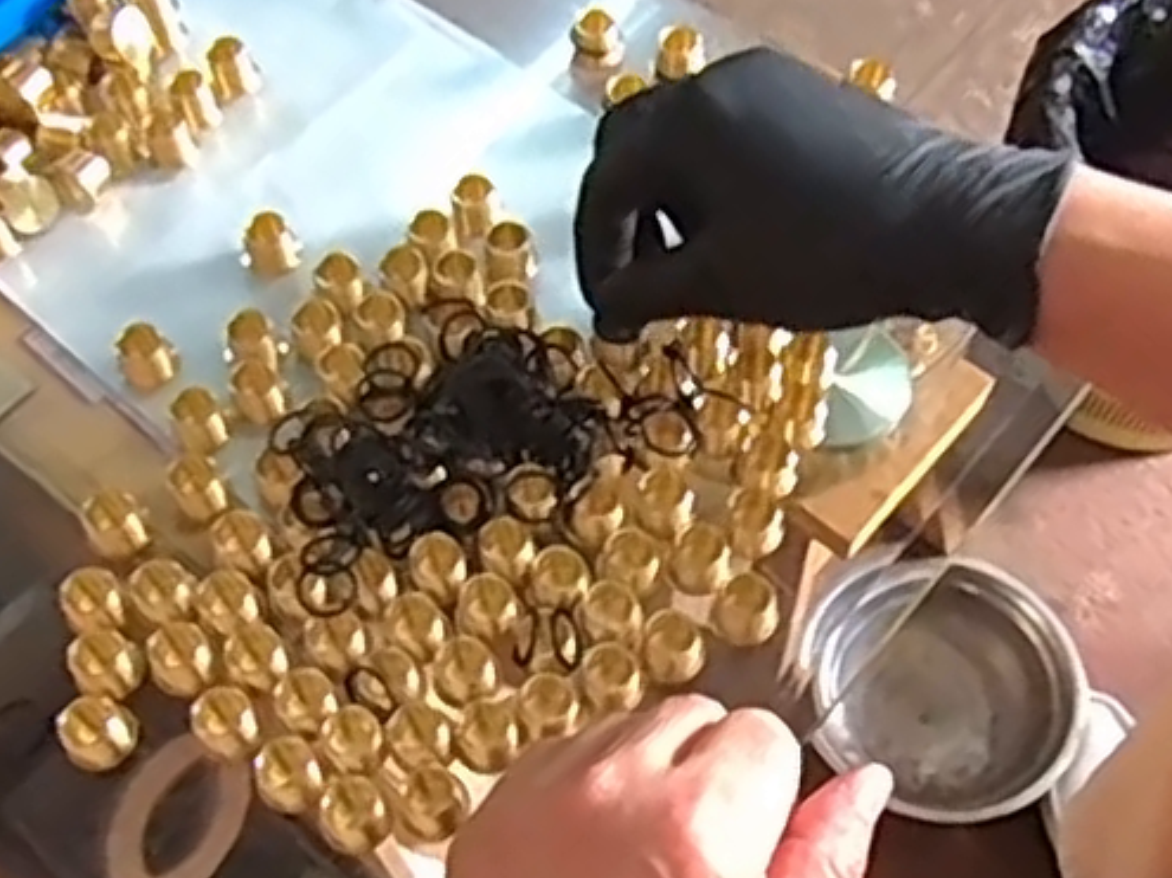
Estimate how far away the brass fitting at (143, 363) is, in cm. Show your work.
Opposite edges: (147, 323), (147, 394)
Actual size ≈ 2.5 cm
Size in pixels = 394 − 323 = 71 px
Focal length ≈ 1320 px
Distance from the camera = focal length × actual size ÷ size in pixels = 1320 × 2.5 ÷ 71 = 46.5 cm
